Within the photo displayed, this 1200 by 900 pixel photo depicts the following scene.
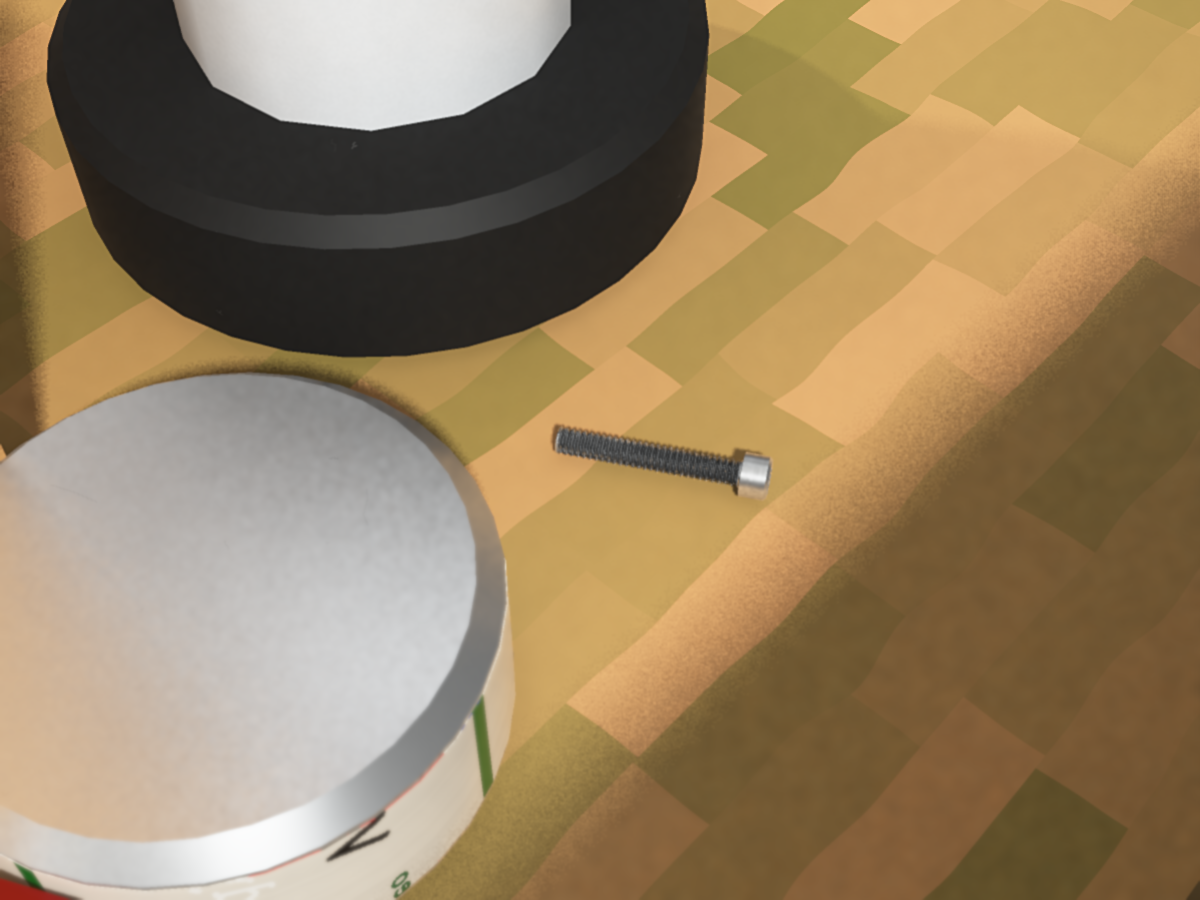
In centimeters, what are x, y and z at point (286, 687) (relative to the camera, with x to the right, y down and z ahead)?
(-4.1, 3.1, 20.2)

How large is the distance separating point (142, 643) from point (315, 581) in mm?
24

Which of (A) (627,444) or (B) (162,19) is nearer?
(A) (627,444)

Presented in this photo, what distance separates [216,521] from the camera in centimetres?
21.9

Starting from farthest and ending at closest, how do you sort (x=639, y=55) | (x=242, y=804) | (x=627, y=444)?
(x=639, y=55), (x=627, y=444), (x=242, y=804)

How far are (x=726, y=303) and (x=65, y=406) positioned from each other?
0.407ft

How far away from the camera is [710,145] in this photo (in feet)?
1.06

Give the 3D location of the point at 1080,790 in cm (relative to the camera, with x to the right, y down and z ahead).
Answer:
(7.2, 5.1, 23.0)

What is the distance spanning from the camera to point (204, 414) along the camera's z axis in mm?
231

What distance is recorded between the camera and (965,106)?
0.33 metres

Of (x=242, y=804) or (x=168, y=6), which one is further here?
(x=168, y=6)

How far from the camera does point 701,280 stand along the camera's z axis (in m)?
0.30

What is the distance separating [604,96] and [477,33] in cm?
2.7

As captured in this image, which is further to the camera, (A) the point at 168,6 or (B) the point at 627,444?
(A) the point at 168,6

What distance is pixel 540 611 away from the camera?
0.822ft

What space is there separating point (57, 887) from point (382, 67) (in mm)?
143

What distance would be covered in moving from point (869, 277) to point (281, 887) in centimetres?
16.6

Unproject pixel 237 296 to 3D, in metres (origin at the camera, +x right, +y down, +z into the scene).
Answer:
(-0.065, -0.027, 0.274)

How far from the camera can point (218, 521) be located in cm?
21.9

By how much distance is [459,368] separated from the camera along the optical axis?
0.28 meters

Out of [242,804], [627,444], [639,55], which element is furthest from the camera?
[639,55]

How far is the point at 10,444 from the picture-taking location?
0.27 m

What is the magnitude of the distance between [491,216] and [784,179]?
0.08m
